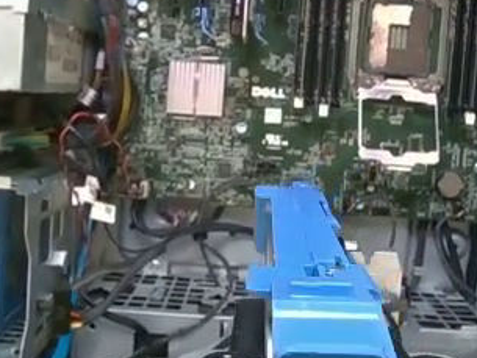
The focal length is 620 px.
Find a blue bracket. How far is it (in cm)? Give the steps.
Pixel: (330, 341)
Endpoints: (272, 345), (387, 326)
Size in the image = sqrt((387 - 272)^2 + (345 - 326)^2) = 117 px
Real size: about 2.1 cm
Depth = focal length * real size / size in the image = 620 * 2.1 / 117 = 11.1 cm
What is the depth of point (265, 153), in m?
0.503
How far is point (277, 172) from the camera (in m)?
0.502
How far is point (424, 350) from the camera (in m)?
0.427
